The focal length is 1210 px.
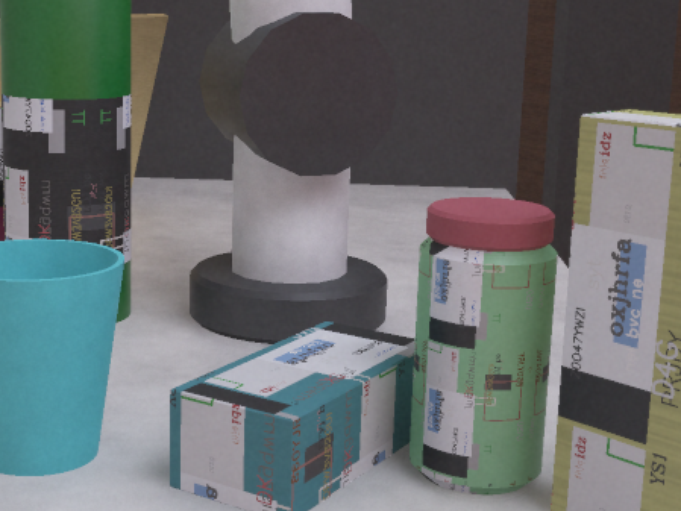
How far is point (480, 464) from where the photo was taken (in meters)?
0.565

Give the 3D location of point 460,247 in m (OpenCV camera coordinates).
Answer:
(0.053, -0.003, 0.552)

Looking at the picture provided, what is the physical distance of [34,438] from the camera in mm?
559

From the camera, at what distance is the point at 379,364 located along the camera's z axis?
0.601 m

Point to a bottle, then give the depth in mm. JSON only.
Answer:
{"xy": [67, 73], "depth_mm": 761}

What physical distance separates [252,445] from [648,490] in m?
0.167

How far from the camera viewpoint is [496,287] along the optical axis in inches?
21.51

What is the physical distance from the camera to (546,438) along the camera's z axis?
0.649 metres

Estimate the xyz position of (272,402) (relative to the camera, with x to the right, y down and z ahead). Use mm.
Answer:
(-31, 66, 540)

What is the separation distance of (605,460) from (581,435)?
0.57 inches

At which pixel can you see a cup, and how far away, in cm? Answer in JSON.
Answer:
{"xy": [34, 349], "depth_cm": 54.3}

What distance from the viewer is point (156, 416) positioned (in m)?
0.651

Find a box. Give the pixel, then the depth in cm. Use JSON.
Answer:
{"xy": [293, 420], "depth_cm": 52.2}

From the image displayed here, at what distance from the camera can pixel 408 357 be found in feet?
2.022

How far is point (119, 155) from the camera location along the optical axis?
2.615 ft
